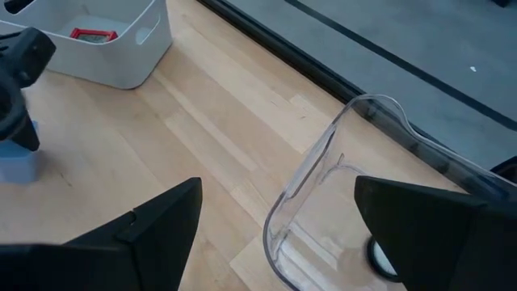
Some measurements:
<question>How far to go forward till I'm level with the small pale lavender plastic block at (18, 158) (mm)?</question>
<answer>Around 136 mm</answer>
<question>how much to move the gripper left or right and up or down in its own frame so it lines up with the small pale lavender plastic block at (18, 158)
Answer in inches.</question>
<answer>Left 9.6 in, then down 1.8 in</answer>
